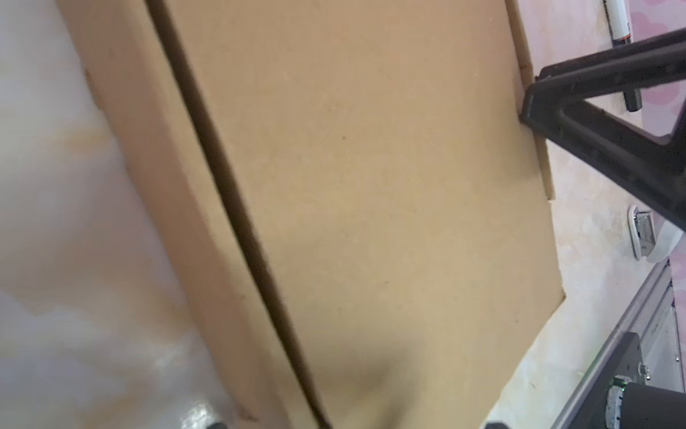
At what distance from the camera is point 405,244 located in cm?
11.2

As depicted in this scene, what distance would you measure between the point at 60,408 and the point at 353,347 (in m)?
0.08

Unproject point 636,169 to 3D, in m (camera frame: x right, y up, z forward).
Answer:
(0.108, 0.015, 0.139)

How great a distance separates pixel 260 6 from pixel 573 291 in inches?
13.02

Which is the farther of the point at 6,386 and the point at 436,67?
the point at 436,67

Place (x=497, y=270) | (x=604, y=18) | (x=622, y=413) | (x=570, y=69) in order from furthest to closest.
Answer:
(x=604, y=18) → (x=622, y=413) → (x=570, y=69) → (x=497, y=270)

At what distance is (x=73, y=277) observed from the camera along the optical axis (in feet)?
0.34

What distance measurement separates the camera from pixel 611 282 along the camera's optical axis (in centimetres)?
38.1

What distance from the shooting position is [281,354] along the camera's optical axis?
88 mm

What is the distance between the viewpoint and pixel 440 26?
12.9 cm

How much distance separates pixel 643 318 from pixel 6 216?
570 millimetres

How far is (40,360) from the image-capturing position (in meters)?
0.10

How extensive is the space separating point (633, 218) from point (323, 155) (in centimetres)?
46.9

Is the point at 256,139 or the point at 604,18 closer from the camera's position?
the point at 256,139

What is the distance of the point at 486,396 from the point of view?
0.449 ft

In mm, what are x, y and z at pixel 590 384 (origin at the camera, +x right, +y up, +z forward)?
(214, -137, 325)

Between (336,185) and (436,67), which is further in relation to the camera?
(436,67)

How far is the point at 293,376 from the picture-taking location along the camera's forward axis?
0.294 feet

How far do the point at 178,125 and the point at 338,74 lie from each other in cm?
4.1

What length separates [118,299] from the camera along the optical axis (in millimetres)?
111

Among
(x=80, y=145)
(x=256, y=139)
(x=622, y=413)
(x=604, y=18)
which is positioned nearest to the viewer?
(x=256, y=139)

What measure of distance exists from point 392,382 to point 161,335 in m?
0.07

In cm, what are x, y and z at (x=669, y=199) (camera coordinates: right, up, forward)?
(11.5, 0.5, 13.3)
